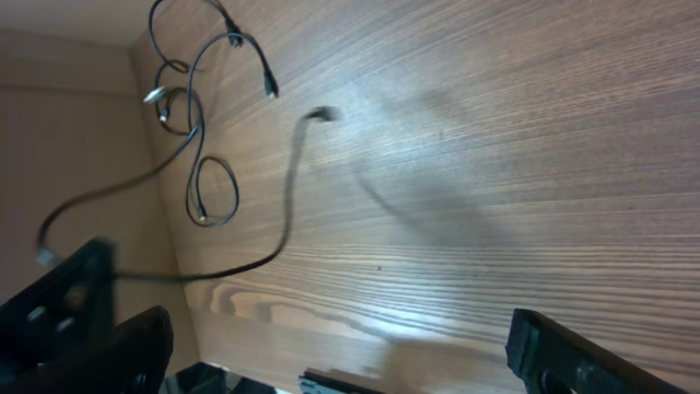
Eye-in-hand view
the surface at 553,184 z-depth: 35cm.
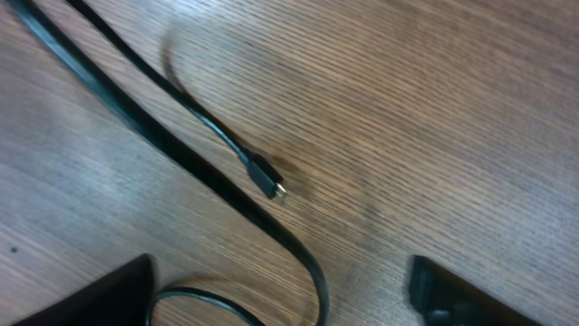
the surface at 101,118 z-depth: 18cm.
